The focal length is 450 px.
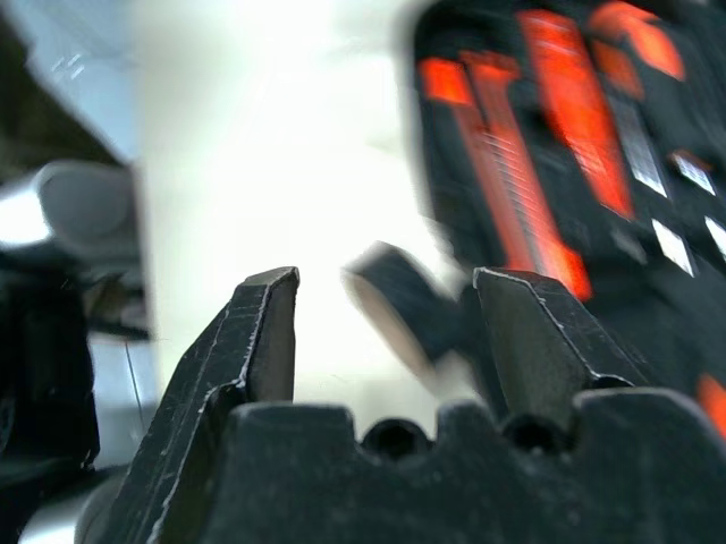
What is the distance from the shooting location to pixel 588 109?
0.20 meters

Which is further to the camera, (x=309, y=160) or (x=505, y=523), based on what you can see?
(x=309, y=160)

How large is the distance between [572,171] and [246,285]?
0.16m

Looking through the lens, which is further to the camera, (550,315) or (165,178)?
(165,178)

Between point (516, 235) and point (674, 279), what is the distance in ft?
0.21

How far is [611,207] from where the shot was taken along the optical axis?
18.6cm

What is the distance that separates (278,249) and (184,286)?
0.04m

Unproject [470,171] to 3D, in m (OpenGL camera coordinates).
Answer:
(0.048, 0.042, -0.192)

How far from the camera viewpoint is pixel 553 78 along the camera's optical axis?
20.4 cm

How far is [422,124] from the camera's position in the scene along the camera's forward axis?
0.20 meters

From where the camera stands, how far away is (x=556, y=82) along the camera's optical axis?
204 mm

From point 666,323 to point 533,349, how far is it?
13.0 cm

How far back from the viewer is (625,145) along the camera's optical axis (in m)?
0.20

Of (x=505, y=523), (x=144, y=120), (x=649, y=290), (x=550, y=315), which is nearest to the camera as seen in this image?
(x=505, y=523)

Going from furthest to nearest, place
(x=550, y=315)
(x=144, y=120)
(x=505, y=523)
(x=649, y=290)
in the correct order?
(x=144, y=120), (x=649, y=290), (x=550, y=315), (x=505, y=523)

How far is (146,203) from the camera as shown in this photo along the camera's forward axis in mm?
213

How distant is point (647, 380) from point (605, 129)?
0.17 m

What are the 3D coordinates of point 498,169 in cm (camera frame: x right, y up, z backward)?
(6.1, 4.3, -19.2)

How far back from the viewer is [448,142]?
7.76 inches

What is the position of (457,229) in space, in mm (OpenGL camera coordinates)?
(41, 16, -184)

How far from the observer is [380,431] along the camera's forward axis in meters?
0.06

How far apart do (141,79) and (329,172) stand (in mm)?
116

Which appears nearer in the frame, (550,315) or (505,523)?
(505,523)
